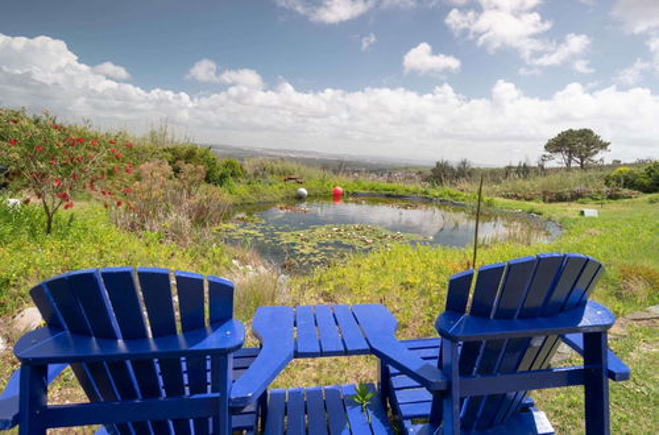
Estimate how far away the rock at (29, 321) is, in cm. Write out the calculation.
Edges: (12, 327), (40, 314)
Real size ~ 22.5 cm
Size in pixels = sqrt((40 - 12)**2 + (327 - 314)**2) = 31 px
Focal length ~ 380 px
Distance from the camera = focal length * real size / size in pixels = 380 * 22.5 / 31 = 275.8 cm
